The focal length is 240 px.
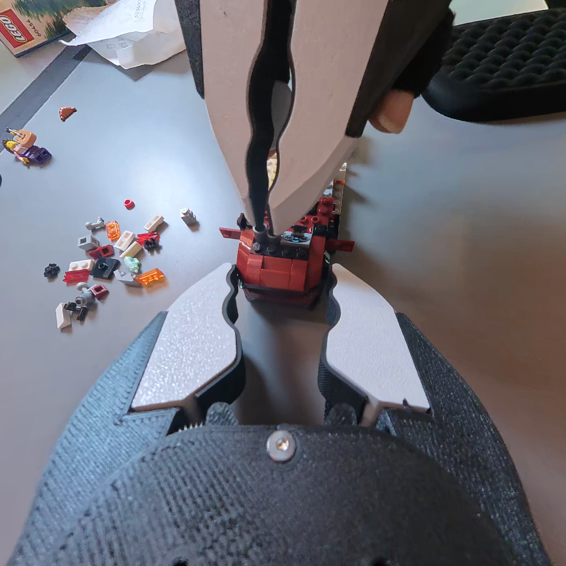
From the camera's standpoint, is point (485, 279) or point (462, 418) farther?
point (485, 279)

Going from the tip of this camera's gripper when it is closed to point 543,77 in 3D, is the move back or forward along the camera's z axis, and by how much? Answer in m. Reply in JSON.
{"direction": "forward", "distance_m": 0.049}

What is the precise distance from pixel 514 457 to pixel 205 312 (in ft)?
0.534

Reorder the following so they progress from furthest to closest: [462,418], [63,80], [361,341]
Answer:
1. [63,80]
2. [361,341]
3. [462,418]

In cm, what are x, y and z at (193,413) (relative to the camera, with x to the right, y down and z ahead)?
(-2.4, 3.5, 6.4)

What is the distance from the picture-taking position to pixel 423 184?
0.188 metres

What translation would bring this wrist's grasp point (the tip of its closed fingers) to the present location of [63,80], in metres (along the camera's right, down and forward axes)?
(-0.281, -0.251, 0.160)

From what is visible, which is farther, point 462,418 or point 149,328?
point 149,328

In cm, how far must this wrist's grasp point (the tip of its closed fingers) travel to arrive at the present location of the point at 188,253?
8.2

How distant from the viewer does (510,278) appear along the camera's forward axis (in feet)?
0.497

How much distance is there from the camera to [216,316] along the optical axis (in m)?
0.089

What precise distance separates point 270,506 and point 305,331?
11.0 cm

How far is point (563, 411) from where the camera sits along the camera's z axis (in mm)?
122

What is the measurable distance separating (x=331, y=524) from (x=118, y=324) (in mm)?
173

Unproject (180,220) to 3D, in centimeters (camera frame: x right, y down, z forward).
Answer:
(-8.4, -5.2, 19.6)

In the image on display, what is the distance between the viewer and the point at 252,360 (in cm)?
14.6

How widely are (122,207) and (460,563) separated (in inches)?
10.35

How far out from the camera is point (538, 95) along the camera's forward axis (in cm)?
19.4

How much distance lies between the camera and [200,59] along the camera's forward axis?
0.089 meters

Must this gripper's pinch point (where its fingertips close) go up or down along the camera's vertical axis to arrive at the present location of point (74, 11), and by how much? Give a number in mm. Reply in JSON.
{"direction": "up", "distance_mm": 388}

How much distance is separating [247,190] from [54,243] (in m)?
0.196

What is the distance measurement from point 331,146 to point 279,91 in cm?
5.0

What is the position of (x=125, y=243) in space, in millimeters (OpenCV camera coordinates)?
(-122, -31, 184)

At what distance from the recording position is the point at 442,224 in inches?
6.77

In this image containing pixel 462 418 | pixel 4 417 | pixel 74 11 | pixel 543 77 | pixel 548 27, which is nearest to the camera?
pixel 462 418

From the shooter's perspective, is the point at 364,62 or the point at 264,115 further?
the point at 264,115

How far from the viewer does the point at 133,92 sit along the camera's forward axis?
0.914 ft
